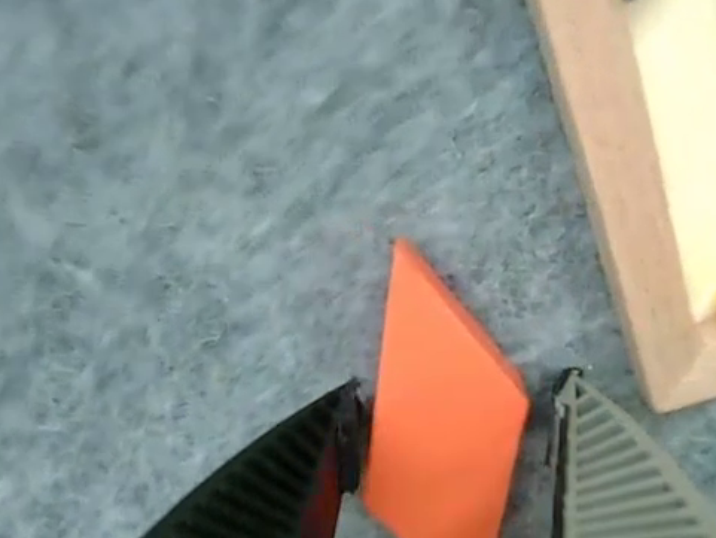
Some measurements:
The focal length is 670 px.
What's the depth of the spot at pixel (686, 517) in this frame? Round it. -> Its depth is about 0.08 m.
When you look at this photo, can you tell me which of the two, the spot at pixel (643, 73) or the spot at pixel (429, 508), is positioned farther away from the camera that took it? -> the spot at pixel (429, 508)
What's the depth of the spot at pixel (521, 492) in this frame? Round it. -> The spot at pixel (521, 492) sits about 0.13 m away.
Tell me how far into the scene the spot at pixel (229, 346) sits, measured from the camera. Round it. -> The depth is 0.12 m.
